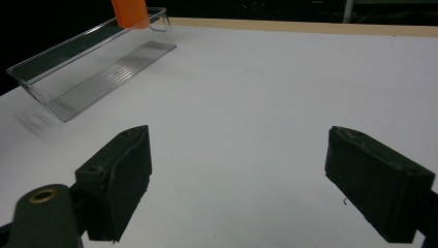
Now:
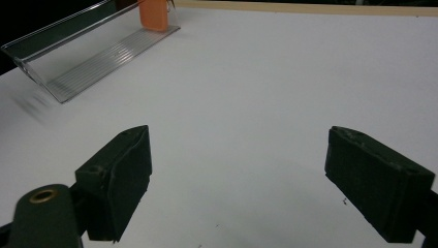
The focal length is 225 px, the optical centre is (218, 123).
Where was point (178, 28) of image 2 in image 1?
[174, 46]
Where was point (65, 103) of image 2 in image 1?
[68, 122]
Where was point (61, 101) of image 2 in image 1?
[64, 120]
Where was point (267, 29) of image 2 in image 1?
[258, 47]
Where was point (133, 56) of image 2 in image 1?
[133, 74]
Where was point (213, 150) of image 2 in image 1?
[210, 163]
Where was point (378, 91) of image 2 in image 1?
[362, 104]
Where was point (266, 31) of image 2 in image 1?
[257, 49]
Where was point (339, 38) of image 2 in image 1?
[325, 55]
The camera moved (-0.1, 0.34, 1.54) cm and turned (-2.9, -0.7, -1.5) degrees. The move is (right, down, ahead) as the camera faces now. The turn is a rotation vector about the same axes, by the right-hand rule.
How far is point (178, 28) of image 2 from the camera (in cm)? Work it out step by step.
Same point in image 1: (174, 46)
Lens distortion: small
With the camera's turn undone = (174, 46) rotated by (2.9, 0.7, 1.5) degrees = (178, 32)
Parallax in y = 32 - 28 = 4 px, too small to triangulate
Estimated depth: about 43.2 cm
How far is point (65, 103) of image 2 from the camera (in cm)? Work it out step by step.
Same point in image 1: (68, 122)
Lens distortion: small
With the camera's turn undone = (68, 122) rotated by (2.9, 0.7, 1.5) degrees = (72, 107)
Parallax in x = 72 - 65 = 7 px, too small to triangulate
Estimated depth: about 32.0 cm
